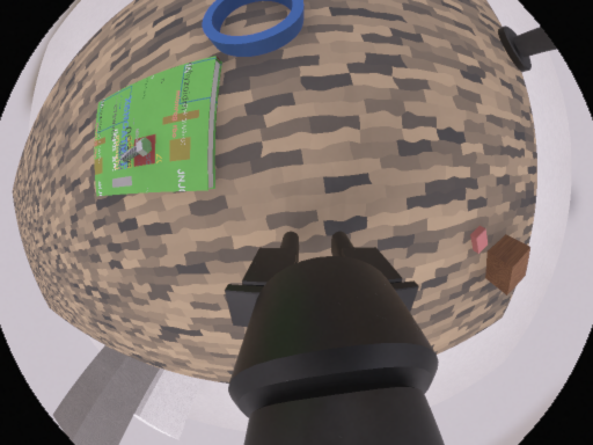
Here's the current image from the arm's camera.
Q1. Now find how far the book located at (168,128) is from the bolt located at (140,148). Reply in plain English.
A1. roughly 3.2 centimetres

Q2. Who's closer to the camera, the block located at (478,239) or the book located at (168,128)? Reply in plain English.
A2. It looks like the book is nearer.

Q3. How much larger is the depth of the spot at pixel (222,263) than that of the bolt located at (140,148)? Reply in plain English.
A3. I'd say 6.3 centimetres.

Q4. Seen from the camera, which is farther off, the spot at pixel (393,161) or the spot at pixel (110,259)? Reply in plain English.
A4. I'd go with the spot at pixel (110,259).

